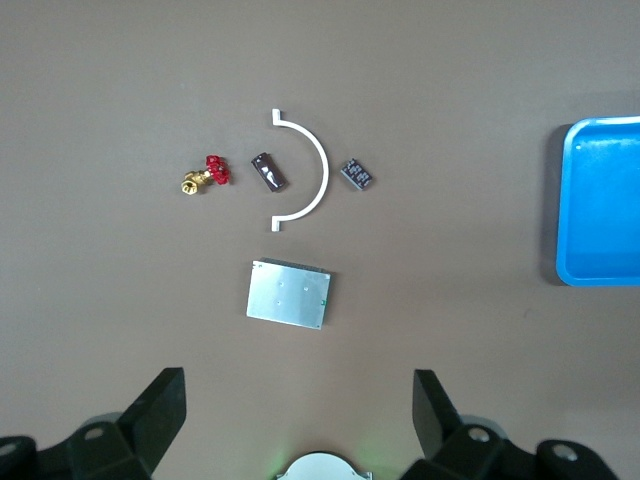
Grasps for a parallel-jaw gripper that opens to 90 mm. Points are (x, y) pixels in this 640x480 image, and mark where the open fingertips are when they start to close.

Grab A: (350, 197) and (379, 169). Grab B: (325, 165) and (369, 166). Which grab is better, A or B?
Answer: A

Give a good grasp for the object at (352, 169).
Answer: [[345, 185], [366, 164]]

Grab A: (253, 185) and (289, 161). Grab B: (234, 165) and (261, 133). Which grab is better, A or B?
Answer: A

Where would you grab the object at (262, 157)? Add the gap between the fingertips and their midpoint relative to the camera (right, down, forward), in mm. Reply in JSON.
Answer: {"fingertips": [[258, 180], [282, 164]], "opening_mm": 48, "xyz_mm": [-88, -120, 648]}

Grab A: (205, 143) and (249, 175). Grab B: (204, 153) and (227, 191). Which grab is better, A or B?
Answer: B

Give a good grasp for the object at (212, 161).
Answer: [[197, 154], [241, 186]]

